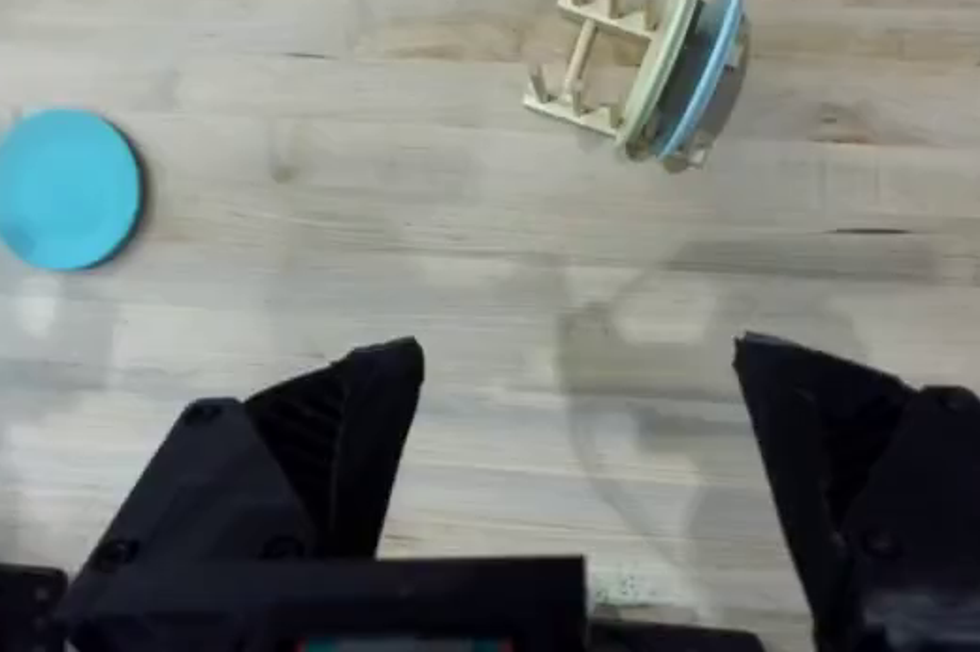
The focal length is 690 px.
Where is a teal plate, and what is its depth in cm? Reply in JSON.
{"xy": [61, 187], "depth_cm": 49.2}
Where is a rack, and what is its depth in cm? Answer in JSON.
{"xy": [594, 68], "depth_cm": 46.9}
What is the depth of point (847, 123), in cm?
46.0
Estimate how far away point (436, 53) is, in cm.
47.7
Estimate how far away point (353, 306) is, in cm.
48.3
